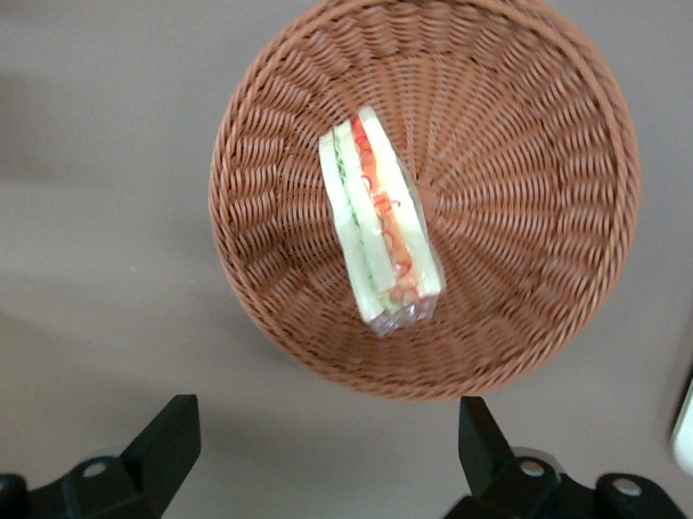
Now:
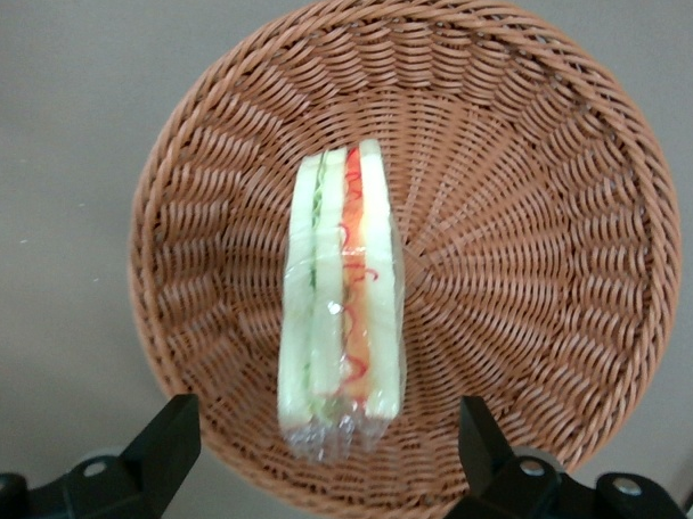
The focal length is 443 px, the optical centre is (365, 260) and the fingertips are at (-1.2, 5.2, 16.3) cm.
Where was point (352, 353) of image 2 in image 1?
[398, 258]
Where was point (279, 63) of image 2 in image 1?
[281, 72]
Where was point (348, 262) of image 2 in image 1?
[376, 200]
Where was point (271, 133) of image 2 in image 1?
[289, 127]
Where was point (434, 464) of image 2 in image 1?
[489, 342]
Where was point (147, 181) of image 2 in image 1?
[214, 190]
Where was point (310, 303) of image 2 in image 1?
[359, 235]
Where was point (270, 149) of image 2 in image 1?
[292, 140]
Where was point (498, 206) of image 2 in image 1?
[479, 127]
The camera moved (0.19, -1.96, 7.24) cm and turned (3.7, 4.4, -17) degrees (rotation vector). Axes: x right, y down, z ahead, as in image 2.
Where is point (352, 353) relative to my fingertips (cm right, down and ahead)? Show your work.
In image 1: (398, 258)
Lens distortion: small
With the camera's turn undone = (398, 258) rotated by (-3.7, -4.4, 17) degrees = (359, 291)
Shift in y = 291 - 353 = -62 px
Pixels from centre = 291 - 260 = 31 px
Depth = (focal length × move down - pixels from centre × move ahead) / shift = (443 × (-1.96) - 31 × 7.24) / (-62) = (-868.28 - 224.44) / (-62) = -1092.72 / (-62) = 17.6 cm
Right of the camera = (x - centre x) × depth / focal length = (352 - 365) × 17.6 / 443 = -0.5 cm
Down from the camera = (y - centre y) × depth / focal length = (353 - 260) × 17.6 / 443 = 3.7 cm
From the fingertips = (right, down, depth) - fingertips = (-0.5, 3.7, 17.6) - (-1.2, 5.2, 16.3) = (0.7, -1.5, 1.3) cm
Would the fingertips close on that exact spot? maybe
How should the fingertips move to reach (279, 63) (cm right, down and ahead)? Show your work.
In image 1: (281, 72)
Lens distortion: small
With the camera's turn undone = (281, 72) rotated by (-3.7, -4.4, 17) degrees = (303, 82)
Shift in x = 303 - 279 = 24 px
Pixels from centre = 303 - 365 = -62 px
Depth = (focal length × move right - pixels from centre × move ahead) / shift = (443 × 0.19 - (-62) × 7.24) / 24 = (84.17 - (-448.88)) / 24 = 533.05 / 24 = 22.2 cm
Right of the camera = (x - centre x) × depth / focal length = (279 - 365) × 22.2 / 443 = -4.3 cm
Down from the camera = (y - centre y) × depth / focal length = (63 - 260) × 22.2 / 443 = -9.9 cm
From the fingertips = (right, down, depth) - fingertips = (-4.3, -9.9, 22.2) - (-1.2, 5.2, 16.3) = (-3.1, -15.1, 5.9) cm
Would the fingertips close on that exact spot? no
